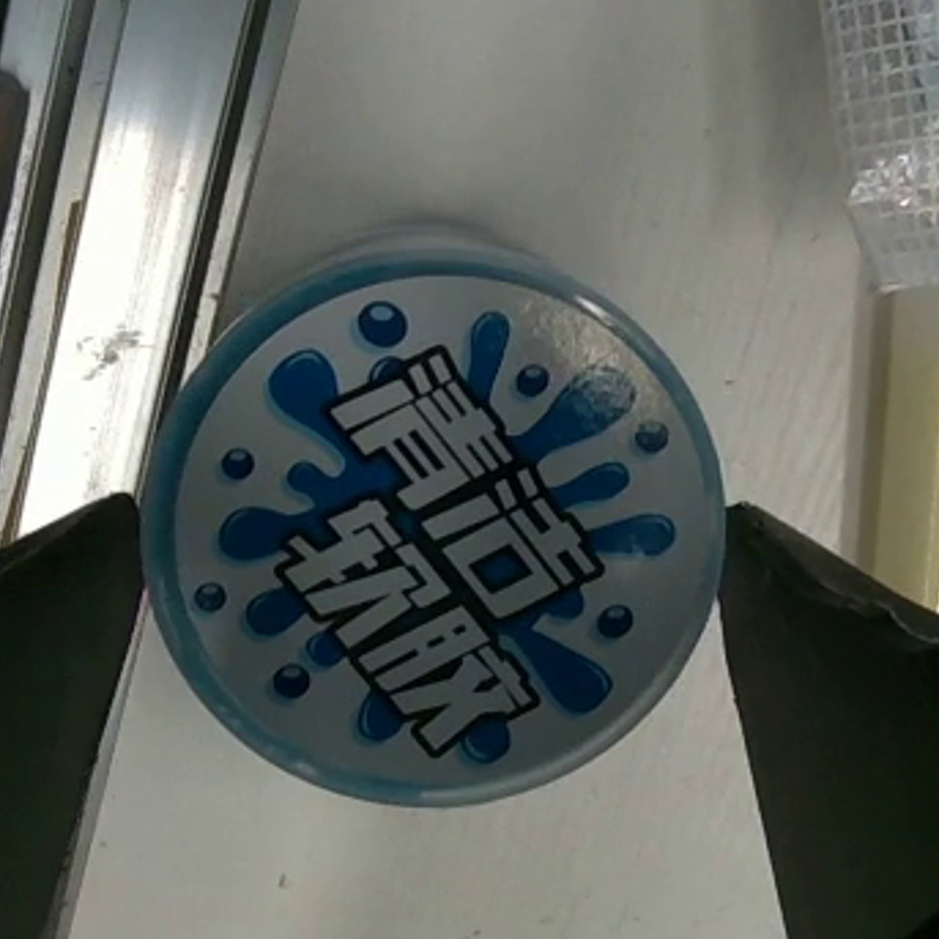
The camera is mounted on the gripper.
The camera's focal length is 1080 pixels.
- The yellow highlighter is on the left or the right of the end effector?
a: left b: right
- b: right
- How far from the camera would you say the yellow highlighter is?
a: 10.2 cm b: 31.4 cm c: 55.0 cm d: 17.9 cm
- d: 17.9 cm
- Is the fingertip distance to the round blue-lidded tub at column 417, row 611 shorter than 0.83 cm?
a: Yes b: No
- b: No
